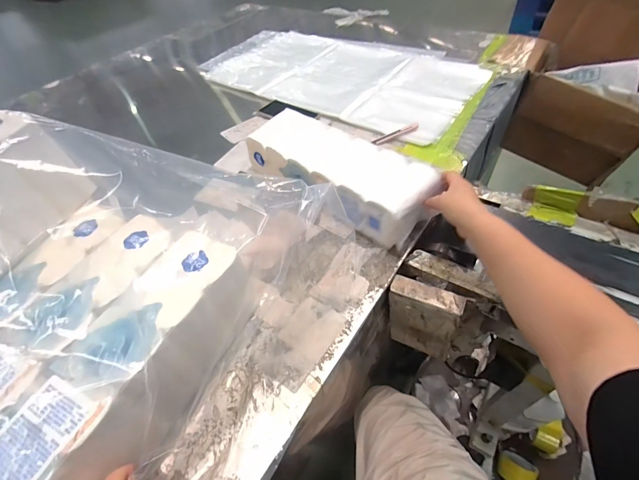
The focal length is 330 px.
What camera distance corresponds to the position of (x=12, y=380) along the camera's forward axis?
0.334 m

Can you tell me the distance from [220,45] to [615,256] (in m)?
1.510

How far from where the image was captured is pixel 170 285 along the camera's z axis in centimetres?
39.6

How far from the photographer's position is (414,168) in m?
0.564

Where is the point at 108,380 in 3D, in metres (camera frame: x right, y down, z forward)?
(-0.211, 0.140, 0.327)

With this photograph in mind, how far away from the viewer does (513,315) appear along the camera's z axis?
0.414 meters

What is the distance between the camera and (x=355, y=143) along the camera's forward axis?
0.625 meters

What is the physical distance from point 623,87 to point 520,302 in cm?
94.5

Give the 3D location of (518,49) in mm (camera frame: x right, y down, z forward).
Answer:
(627, -602, 1031)

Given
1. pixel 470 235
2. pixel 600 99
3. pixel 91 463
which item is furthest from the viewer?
pixel 600 99

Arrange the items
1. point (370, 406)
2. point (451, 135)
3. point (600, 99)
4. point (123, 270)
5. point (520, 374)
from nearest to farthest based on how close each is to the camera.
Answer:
point (123, 270) < point (520, 374) < point (370, 406) < point (451, 135) < point (600, 99)

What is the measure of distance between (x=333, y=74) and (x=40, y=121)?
78.8 cm

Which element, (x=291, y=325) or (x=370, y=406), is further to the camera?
(x=370, y=406)

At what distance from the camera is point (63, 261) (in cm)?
44.0

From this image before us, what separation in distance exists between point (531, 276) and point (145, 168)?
551mm

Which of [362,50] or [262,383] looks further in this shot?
[362,50]

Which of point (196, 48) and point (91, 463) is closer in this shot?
point (91, 463)

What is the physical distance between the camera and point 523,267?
396mm

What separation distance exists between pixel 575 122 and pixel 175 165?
1.136 metres

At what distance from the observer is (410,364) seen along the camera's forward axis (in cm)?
113.7

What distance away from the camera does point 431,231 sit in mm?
623

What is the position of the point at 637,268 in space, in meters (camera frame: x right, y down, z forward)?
(0.483, 0.043, 0.497)

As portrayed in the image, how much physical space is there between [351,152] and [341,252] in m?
0.191
